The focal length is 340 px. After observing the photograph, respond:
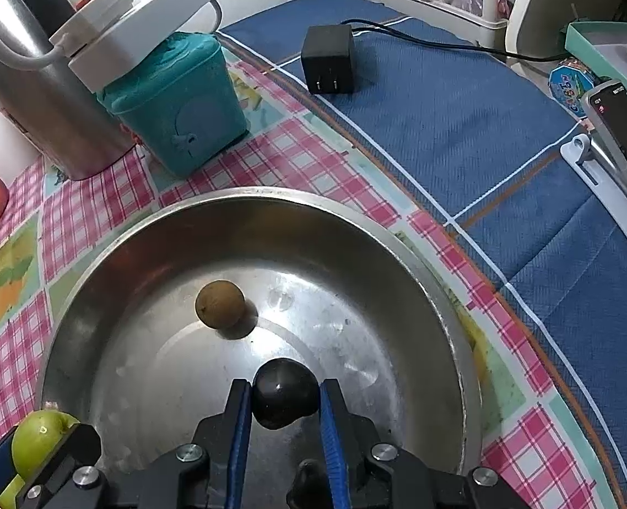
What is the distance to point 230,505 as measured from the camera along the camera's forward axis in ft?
0.183

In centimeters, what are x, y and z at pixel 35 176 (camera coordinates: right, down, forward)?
(-33.5, -11.3, 30.6)

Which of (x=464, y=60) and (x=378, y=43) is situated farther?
(x=378, y=43)

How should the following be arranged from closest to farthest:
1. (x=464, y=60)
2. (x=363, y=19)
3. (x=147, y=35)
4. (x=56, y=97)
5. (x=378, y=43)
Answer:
(x=147, y=35)
(x=56, y=97)
(x=464, y=60)
(x=378, y=43)
(x=363, y=19)

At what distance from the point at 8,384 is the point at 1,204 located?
25.0cm

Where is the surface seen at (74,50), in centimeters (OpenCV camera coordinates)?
(-13.2, -12.7, 13.4)

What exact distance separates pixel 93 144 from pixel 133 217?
9.8 centimetres

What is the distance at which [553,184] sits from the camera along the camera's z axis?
185 millimetres

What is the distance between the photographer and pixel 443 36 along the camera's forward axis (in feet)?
0.933

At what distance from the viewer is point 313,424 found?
14.3 cm

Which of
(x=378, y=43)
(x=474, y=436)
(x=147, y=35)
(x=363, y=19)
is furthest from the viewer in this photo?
(x=363, y=19)

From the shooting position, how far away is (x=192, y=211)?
17.5cm

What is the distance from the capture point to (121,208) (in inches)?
9.20

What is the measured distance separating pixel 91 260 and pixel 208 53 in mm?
167

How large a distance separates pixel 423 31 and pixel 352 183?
23.8cm

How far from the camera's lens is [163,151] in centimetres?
20.5

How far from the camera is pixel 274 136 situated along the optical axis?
0.238 metres

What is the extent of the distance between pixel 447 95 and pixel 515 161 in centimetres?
7.9

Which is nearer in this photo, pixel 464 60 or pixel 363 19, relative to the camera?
pixel 464 60

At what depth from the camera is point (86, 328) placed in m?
0.166

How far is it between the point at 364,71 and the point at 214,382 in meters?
0.266

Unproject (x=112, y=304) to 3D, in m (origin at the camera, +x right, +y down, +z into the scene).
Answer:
(-0.121, 0.027, 0.176)

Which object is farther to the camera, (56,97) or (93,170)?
(93,170)
